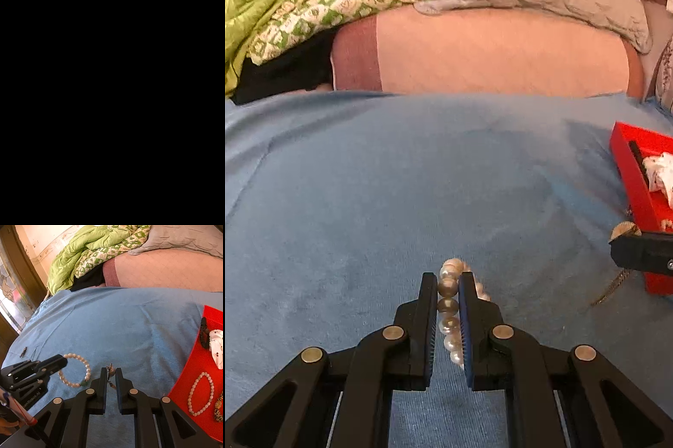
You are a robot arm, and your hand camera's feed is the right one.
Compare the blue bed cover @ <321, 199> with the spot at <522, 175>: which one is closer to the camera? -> The blue bed cover @ <321, 199>
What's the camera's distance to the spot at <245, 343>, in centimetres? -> 13.2 centimetres
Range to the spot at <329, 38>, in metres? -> 0.398 metres
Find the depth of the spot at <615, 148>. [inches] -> 11.6 inches
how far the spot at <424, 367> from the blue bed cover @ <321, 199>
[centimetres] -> 21.4 centimetres
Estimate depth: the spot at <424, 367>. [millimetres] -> 70 millimetres
